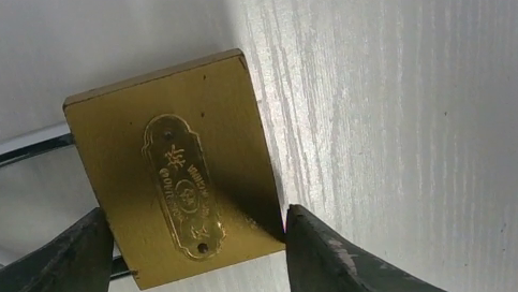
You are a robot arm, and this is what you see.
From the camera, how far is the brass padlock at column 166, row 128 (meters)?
Around 0.122 m.
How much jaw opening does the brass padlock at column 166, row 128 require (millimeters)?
Around 49 mm.
